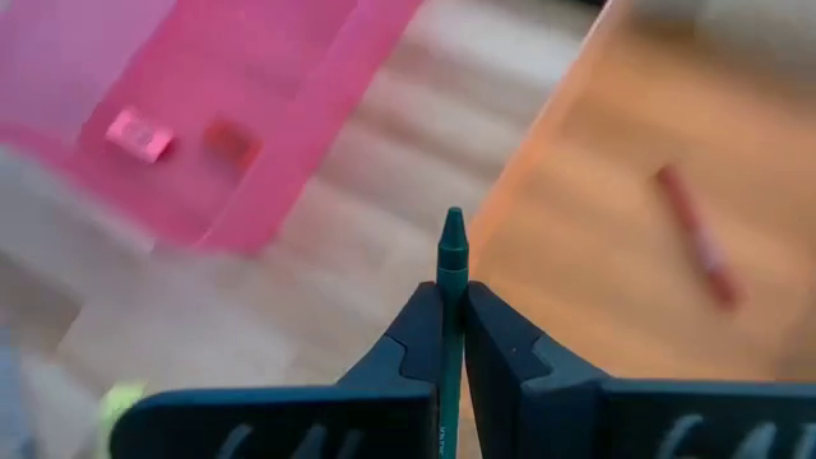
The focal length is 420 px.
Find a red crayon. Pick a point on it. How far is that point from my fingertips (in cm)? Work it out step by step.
Where the fingertips would meet: pixel (455, 302), depth ≈ 10.9 cm
Red crayon: pixel (709, 255), depth ≈ 22.9 cm
Ahead = object depth - fingertip depth = 22.9 - 10.9 = 12.0 cm
Right of the fingertips ≈ 15.3 cm
Down from the fingertips ≈ -0.5 cm
Straight-line distance = √(ahead² + right² + down²) = √(12.0² + 15.3² + (-0.5)²) = 19.5 cm
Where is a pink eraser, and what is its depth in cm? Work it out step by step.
Pixel: (143, 138)
Edges: (130, 152), (147, 120)
Size in pixels = √((147 - 130)² + (152 - 120)²) = 36 px
Real size ≈ 2.4 cm
Distance = focal length × real size / size in pixels = 420 × 2.4 / 36 = 28.0 cm
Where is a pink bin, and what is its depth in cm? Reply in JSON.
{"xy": [264, 64], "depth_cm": 29.0}
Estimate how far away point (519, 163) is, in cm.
25.6
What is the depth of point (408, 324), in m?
0.080
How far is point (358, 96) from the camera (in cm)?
27.3
